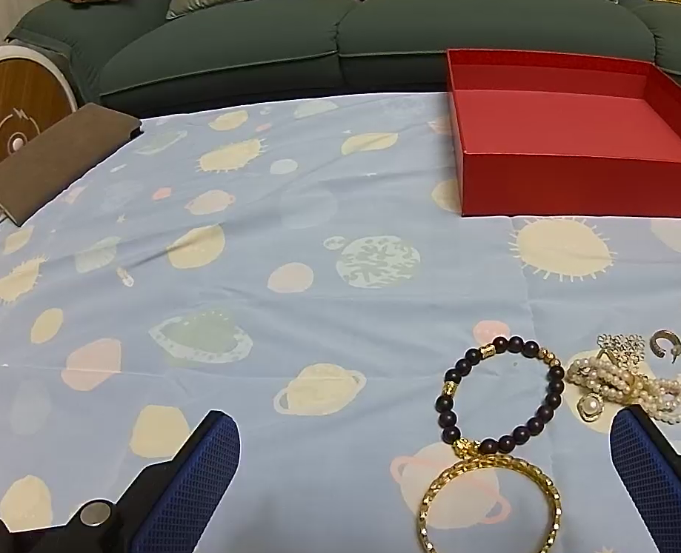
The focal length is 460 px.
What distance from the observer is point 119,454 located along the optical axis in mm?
209

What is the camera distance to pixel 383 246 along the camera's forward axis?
0.294 metres

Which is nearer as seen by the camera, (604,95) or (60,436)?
(60,436)

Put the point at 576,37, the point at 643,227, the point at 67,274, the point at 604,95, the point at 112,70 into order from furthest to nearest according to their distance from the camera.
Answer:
the point at 112,70 > the point at 576,37 > the point at 604,95 > the point at 67,274 > the point at 643,227

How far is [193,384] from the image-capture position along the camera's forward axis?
237mm

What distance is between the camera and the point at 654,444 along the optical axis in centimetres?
7.7

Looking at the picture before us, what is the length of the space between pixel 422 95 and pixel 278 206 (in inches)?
8.93

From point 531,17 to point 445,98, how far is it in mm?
584

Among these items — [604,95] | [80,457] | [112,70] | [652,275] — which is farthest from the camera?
[112,70]

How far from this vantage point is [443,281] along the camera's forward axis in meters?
0.262

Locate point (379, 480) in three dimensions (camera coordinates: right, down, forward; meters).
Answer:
(0.014, 0.087, 0.183)

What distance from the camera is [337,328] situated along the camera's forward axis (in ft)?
0.819

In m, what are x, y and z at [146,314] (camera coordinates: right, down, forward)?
(-0.129, 0.024, 0.284)

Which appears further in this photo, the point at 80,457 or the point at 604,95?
the point at 604,95

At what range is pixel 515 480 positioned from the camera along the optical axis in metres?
0.170

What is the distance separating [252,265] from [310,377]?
0.337 feet

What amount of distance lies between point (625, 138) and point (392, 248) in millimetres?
262

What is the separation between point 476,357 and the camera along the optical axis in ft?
0.712

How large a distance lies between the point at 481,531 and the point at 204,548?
0.119m

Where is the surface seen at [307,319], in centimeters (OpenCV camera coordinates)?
(-1.9, 2.4, 25.9)

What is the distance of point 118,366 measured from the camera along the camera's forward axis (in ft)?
0.836

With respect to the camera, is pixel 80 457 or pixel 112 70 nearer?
pixel 80 457

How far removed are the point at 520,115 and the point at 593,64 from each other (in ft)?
0.392
